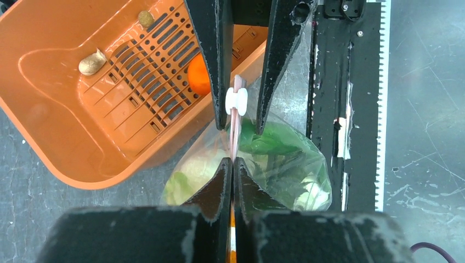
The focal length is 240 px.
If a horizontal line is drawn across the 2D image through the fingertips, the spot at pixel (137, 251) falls below it.
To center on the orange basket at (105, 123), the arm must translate left.
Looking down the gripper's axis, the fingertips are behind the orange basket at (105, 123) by 21cm.
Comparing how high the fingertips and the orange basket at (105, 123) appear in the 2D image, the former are lower.
